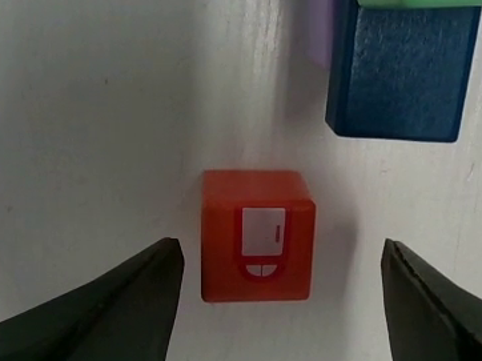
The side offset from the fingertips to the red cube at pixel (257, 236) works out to 0.5 centimeters left.
